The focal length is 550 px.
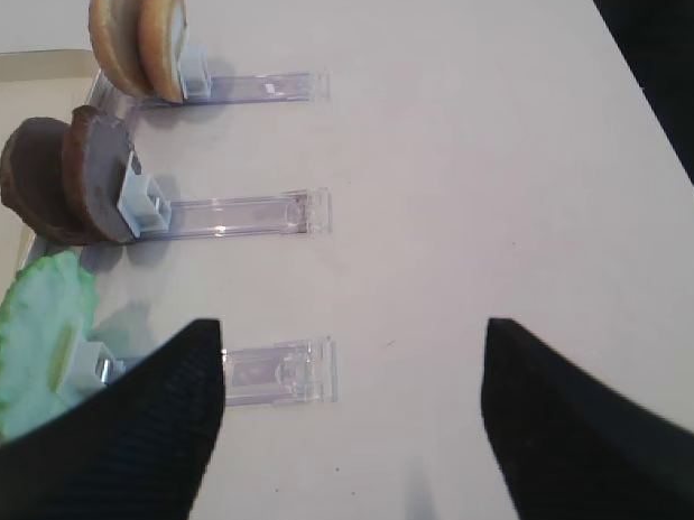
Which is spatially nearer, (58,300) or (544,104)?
(58,300)

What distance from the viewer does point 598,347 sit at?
34.1cm

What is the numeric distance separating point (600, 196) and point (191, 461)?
1.270 ft

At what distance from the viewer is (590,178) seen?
1.382 ft

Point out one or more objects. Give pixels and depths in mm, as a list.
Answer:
- lettuce [36, 339]: 279 mm

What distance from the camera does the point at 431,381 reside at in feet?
1.086

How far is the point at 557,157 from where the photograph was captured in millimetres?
435

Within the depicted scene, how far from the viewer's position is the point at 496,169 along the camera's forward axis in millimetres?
429

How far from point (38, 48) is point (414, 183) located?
1.291 ft

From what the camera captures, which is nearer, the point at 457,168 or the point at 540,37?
the point at 457,168

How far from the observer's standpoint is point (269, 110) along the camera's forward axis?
1.565 ft

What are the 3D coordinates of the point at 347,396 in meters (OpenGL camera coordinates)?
(0.000, -0.081, -0.328)

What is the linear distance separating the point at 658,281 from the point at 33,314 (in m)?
0.376

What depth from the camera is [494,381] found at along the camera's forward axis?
0.371ft

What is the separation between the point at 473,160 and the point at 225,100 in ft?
0.736

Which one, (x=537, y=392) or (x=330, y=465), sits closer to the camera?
(x=537, y=392)

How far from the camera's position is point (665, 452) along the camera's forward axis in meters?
0.068

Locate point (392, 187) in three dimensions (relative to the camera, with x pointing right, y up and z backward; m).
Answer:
(0.036, 0.056, -0.421)
